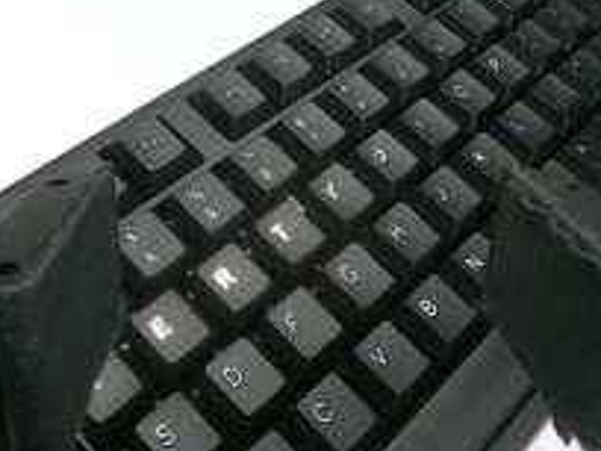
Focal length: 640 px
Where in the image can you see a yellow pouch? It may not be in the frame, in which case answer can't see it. can't see it
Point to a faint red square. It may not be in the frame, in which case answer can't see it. can't see it
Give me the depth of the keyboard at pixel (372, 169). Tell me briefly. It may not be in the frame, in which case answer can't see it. Relative to the camera, the keyboard at pixel (372, 169) sits at a depth of 17 centimetres.
